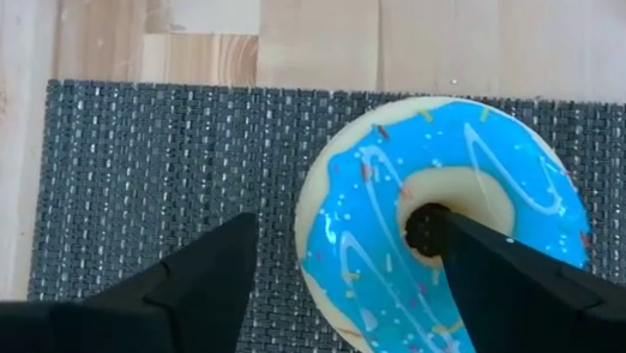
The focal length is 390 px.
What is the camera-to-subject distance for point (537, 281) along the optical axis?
0.067 metres

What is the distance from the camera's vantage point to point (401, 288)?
0.105m

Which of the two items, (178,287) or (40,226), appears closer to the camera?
(178,287)

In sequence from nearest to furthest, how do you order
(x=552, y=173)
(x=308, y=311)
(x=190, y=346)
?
(x=190, y=346), (x=552, y=173), (x=308, y=311)

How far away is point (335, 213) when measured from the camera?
10.7cm

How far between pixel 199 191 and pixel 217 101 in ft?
0.109

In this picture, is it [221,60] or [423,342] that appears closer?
[423,342]

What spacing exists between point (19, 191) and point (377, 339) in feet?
0.452

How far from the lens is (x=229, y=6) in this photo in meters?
0.141

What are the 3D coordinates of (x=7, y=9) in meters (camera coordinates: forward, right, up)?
(0.147, -0.117, 0.064)

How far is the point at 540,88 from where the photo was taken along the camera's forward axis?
133 mm

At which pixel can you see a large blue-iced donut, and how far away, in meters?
(391, 269), 0.106 meters

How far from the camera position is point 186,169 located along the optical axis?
0.462ft

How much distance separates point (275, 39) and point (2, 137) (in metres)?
0.109

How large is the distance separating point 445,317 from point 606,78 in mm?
101

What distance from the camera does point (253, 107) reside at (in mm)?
139

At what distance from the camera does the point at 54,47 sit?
0.476ft

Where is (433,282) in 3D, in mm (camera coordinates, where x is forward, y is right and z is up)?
(106, 33, -29)
